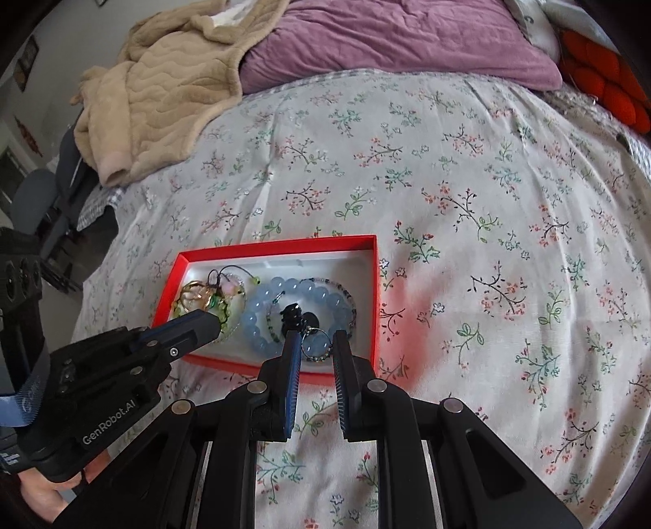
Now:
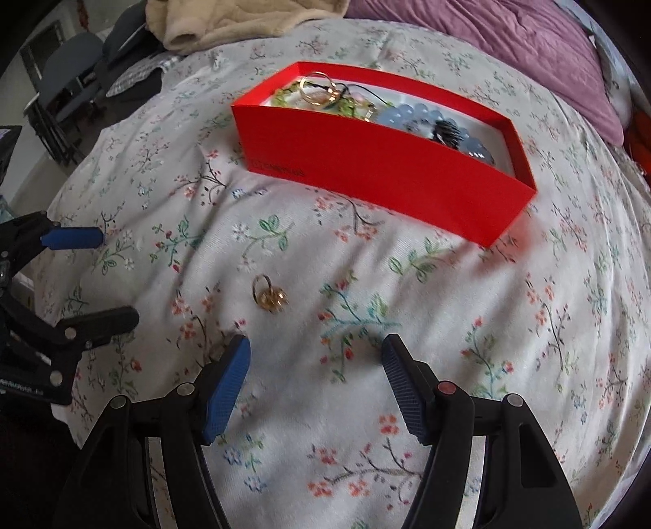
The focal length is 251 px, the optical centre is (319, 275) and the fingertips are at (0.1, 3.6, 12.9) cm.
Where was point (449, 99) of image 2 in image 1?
[309, 244]
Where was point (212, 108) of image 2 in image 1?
[151, 287]
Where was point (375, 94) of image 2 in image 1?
[245, 269]
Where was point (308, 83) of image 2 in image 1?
[191, 285]
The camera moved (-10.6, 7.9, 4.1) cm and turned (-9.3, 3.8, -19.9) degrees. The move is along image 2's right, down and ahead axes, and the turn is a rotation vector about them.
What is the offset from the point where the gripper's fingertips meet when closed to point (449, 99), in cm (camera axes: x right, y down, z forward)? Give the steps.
In image 1: (309, 244)
Lens distortion: too large to triangulate
Depth ≈ 13.5 cm
Right of the camera ≈ 9.8 cm
Down from the camera ≈ -13.2 cm
From the fingertips = (right, down, depth) - fingertips = (9.8, -13.2, 13.5) - (0.1, 3.6, 12.9) = (9.7, -16.8, 0.6) cm
Between the fingers? no
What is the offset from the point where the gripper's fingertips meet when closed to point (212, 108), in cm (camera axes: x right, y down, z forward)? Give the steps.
In image 1: (151, 287)
Lens distortion: too large to triangulate
Depth ≈ 21.7 cm
Right of the camera ≈ -12.0 cm
Down from the camera ≈ -18.7 cm
From the fingertips = (right, down, depth) - fingertips = (-12.0, -18.7, 21.7) - (0.1, 3.6, 12.9) = (-12.1, -22.3, 8.8) cm
Between the fingers? no
